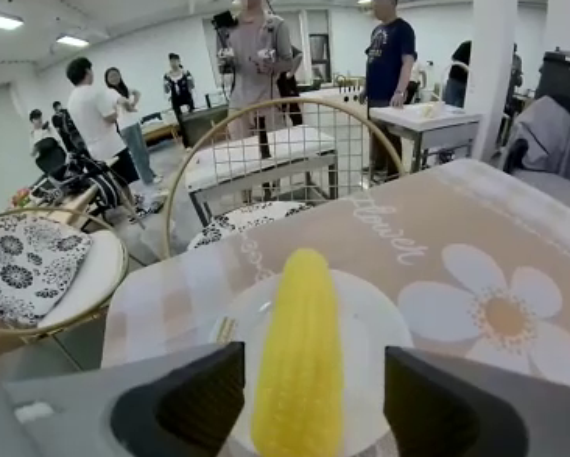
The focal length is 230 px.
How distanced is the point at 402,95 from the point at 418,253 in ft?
5.929

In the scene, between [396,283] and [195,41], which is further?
[195,41]

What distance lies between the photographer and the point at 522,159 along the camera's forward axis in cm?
66.6

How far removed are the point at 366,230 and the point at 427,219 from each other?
0.082 metres

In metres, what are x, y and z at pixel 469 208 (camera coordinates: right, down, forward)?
(0.247, -0.028, 0.261)

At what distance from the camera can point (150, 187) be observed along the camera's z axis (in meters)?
2.938

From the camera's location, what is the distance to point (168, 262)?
0.894 ft

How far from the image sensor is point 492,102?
3.737 feet

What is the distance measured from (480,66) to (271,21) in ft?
4.729

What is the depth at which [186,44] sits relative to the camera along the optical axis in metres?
4.048

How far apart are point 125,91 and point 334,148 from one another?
2.918 m

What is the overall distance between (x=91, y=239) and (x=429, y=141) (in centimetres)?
169.3

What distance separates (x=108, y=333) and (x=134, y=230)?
92.95 inches

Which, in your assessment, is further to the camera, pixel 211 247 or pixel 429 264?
pixel 211 247

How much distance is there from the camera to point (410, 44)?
1.306 metres

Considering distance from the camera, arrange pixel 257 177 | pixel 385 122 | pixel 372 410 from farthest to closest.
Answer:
pixel 385 122 → pixel 257 177 → pixel 372 410

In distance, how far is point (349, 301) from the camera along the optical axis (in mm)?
186

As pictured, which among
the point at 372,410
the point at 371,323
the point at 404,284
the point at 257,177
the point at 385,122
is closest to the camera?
the point at 372,410

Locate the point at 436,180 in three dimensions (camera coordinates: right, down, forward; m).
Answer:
(0.241, -0.079, 0.326)

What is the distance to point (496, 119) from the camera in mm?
1228

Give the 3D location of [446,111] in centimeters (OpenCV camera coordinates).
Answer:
(105.5, -79.1, 125.9)

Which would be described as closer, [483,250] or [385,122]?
[483,250]

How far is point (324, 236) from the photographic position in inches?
10.47
